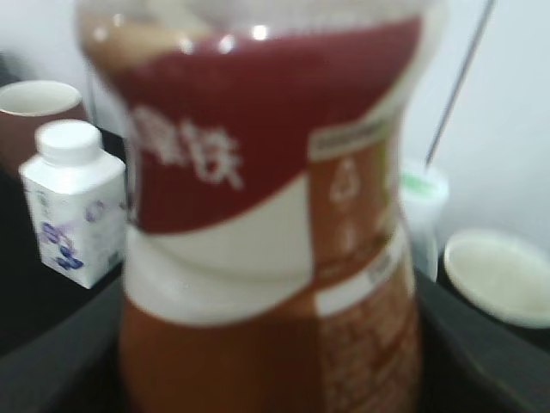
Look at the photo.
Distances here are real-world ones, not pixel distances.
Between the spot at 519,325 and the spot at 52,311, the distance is 0.392 metres.
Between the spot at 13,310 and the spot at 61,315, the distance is 0.044 metres.
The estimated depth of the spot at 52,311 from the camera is 0.357 metres.
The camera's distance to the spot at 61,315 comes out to 0.355 metres.
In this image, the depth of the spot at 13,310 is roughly 0.360 metres.
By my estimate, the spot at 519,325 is 0.356 metres from the camera.
